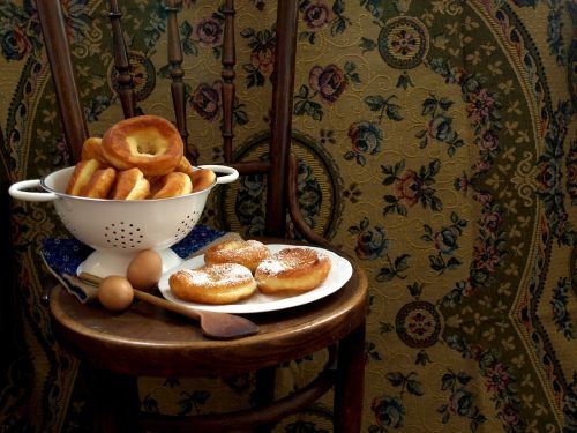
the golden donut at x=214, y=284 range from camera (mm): 1148
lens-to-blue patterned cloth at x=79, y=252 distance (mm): 1298
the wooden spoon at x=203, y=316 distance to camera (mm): 1098
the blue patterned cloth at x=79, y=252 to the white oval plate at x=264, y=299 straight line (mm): 309
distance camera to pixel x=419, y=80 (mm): 1688
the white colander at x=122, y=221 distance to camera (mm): 1172
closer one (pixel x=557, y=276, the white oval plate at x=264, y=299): white oval plate at x=264, y=299
